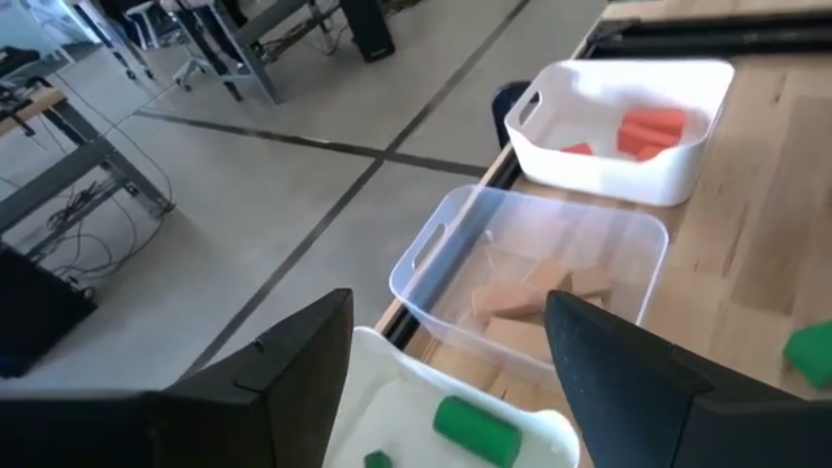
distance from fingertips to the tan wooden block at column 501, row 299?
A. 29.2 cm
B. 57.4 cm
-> A.
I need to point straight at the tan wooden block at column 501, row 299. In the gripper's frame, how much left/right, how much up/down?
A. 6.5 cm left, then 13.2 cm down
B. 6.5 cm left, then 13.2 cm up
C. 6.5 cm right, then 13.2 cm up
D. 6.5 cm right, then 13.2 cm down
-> D.
